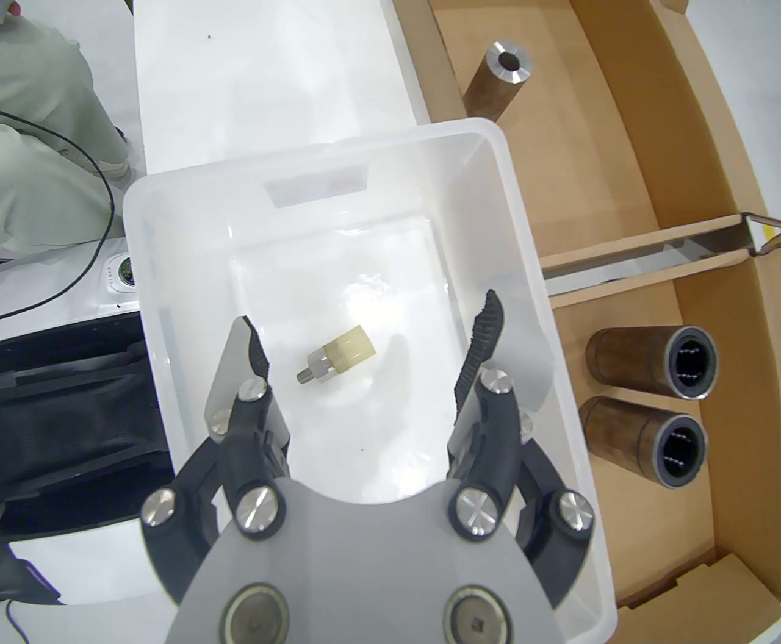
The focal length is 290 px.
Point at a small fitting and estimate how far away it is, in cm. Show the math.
Position in the image: (338, 360)
Opposite edges: (297, 380), (368, 338)
Span in pixels = sqrt((368 - 297)**2 + (380 - 338)**2) = 82 px
True span ~ 6.3 cm
Depth = focal length * true span / span in pixels = 290 * 6.3 / 82 = 22.3 cm
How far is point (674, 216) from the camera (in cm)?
25.3
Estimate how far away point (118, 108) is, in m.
0.82
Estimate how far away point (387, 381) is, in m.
0.23
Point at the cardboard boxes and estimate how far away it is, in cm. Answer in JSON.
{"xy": [611, 183], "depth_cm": 26.8}
